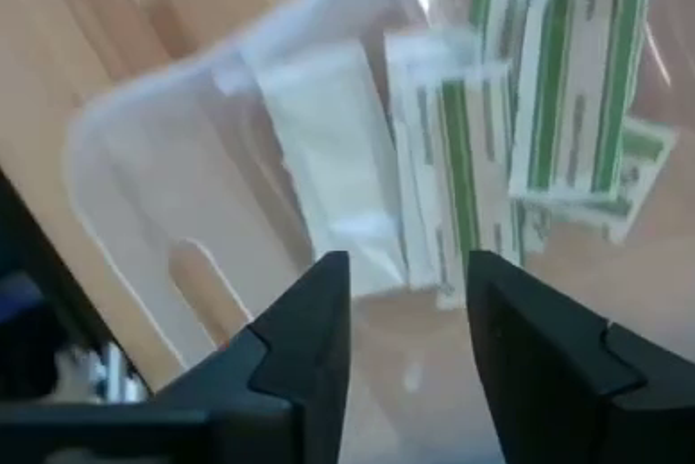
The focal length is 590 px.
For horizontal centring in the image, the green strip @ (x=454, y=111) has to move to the left.
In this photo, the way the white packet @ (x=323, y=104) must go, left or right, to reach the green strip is right.
